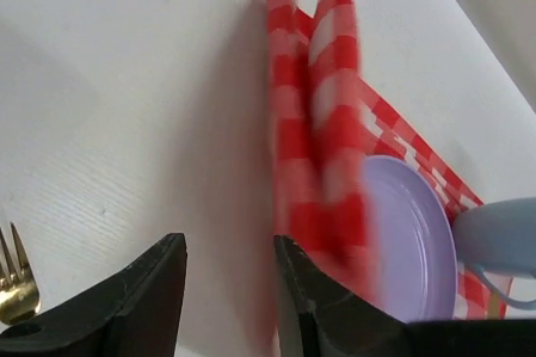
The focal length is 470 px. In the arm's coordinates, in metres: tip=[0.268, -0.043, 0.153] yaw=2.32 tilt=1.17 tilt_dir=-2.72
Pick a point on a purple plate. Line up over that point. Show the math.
Purple plate: at (416, 276)
Going straight down, the gripper lands at: (88, 258)
Offset right in the image ≈ 0.305 m
Offset up in the image ≈ -0.013 m
Image right, in the arm's axes = (cos(yaw), sin(yaw)) = (cos(2.32), sin(2.32)) = (-0.681, 0.732)
Image up, in the arm's axes = (-sin(yaw), cos(yaw)) = (-0.732, -0.681)
Move = offset right × image right + offset up × image up = 0.305 × (-0.681, 0.732) + (-0.013) × (-0.732, -0.681) = (-0.198, 0.232) m
New position = tip + move = (0.268, -0.043) + (-0.198, 0.232) = (0.070, 0.189) m
Distance to move = √((-0.198)² + 0.232²) = 0.305 m
Lined up before moving (within 0.02 m)? 0.305 ≥ 0.02, so no
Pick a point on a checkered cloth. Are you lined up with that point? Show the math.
Checkered cloth: at (331, 121)
Going straight down, the gripper lands at: (88, 258)
Offset right in the image ≈ 0.119 m
Offset up in the image ≈ 0.084 m
Image right, in the arm's axes = (cos(yaw), sin(yaw)) = (cos(2.32), sin(2.32)) = (-0.681, 0.732)
Image up, in the arm's axes = (-sin(yaw), cos(yaw)) = (-0.732, -0.681)
Move = offset right × image right + offset up × image up = 0.119 × (-0.681, 0.732) + 0.084 × (-0.732, -0.681) = (-0.143, 0.030) m
New position = tip + move = (0.268, -0.043) + (-0.143, 0.030) = (0.125, -0.013) m
Distance to move = √((-0.143)² + 0.030²) = 0.146 m
Lined up (within 0.02 m)? 0.146 ≥ 0.02, so no
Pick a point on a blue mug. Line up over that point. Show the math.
Blue mug: at (522, 237)
Going straight down, the gripper lands at: (88, 258)
Offset right in the image ≈ 0.375 m
Offset up in the image ≈ 0.021 m
Image right, in the arm's axes = (cos(yaw), sin(yaw)) = (cos(2.32), sin(2.32)) = (-0.681, 0.732)
Image up, in the arm's axes = (-sin(yaw), cos(yaw)) = (-0.732, -0.681)
Move = offset right × image right + offset up × image up = 0.375 × (-0.681, 0.732) + 0.021 × (-0.732, -0.681) = (-0.271, 0.260) m
New position = tip + move = (0.268, -0.043) + (-0.271, 0.260) = (-0.003, 0.217) m
Distance to move = √((-0.271)² + 0.260²) = 0.376 m
Lined up before moving (within 0.02 m)? 0.376 ≥ 0.02, so no
